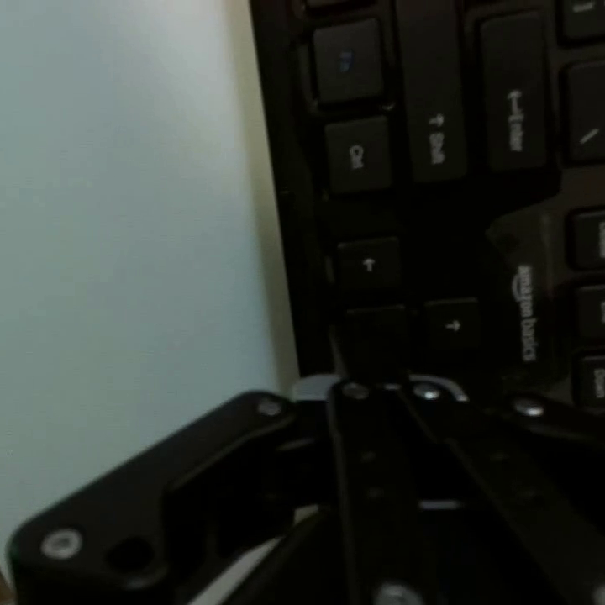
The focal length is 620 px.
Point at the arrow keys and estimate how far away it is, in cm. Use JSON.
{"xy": [453, 325], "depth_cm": 16.8}
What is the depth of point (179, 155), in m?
0.19
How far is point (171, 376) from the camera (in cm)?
20.3
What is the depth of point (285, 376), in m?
0.20
